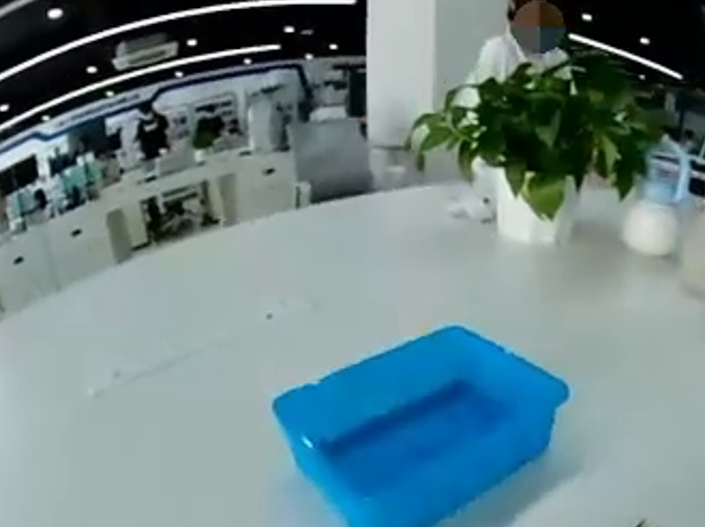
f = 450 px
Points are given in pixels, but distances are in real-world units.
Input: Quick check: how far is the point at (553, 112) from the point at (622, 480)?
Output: 515 millimeters.
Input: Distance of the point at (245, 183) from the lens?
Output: 2743 millimeters.
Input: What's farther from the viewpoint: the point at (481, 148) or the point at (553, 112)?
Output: The point at (481, 148).
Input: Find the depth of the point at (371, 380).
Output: 330 millimeters.
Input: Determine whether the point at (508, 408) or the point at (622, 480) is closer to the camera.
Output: The point at (622, 480).
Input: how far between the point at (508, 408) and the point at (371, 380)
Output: 110 millimeters.
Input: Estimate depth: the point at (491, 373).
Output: 333 millimeters.
